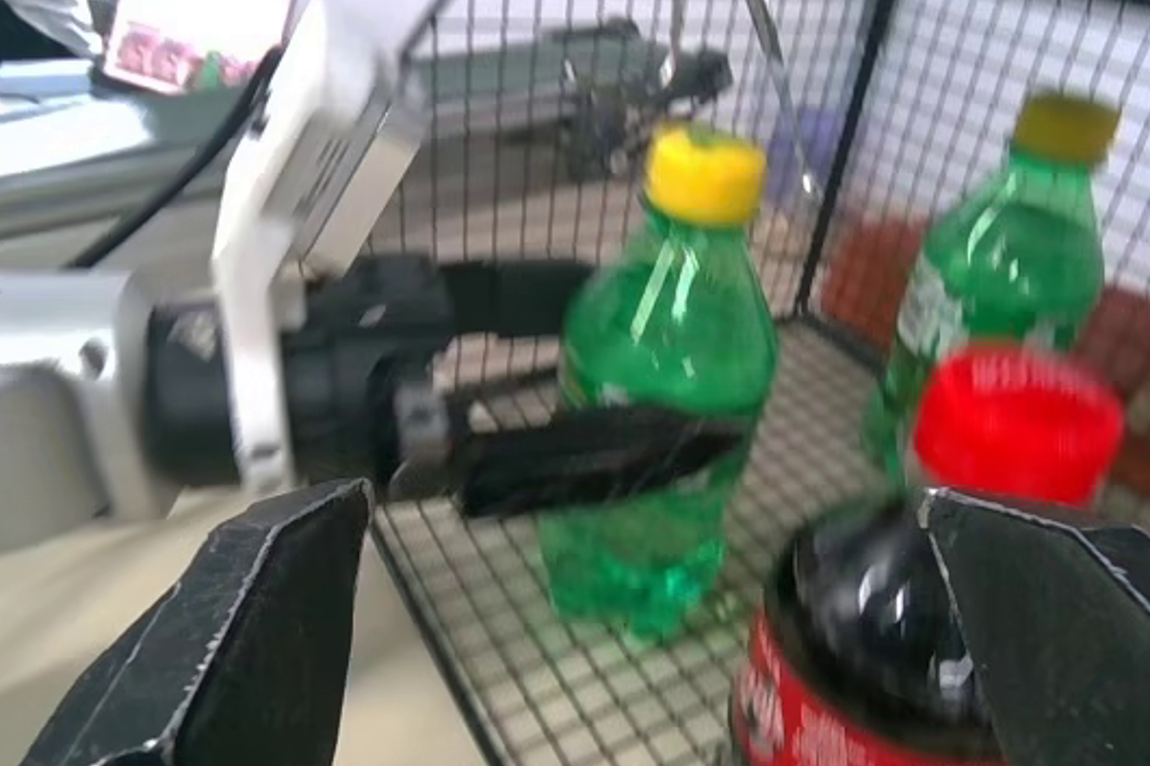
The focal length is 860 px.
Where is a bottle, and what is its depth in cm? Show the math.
Location: (1010, 269)
Edge pixels: (916, 262), (1083, 323)
Span in the image = sqrt((1083 - 916)**2 + (323 - 262)**2) = 178 px
Actual span ~ 6.3 cm
Distance from the camera = focal length * actual span / span in the image = 860 * 6.3 / 178 = 30.4 cm
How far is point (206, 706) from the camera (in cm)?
6.1
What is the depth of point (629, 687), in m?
0.271
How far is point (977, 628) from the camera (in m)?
0.093
